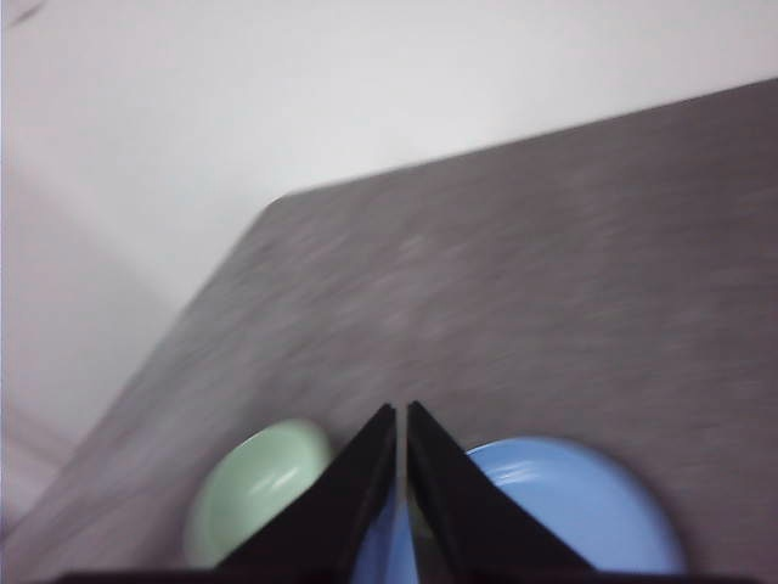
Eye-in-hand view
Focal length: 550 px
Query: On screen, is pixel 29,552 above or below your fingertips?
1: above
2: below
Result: 2
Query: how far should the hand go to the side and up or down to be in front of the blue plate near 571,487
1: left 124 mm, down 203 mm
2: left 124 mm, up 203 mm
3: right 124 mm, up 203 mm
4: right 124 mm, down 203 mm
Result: 4
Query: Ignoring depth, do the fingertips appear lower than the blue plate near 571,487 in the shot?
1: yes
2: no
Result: 2
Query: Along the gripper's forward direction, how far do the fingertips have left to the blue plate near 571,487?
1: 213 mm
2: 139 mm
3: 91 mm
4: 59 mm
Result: 1
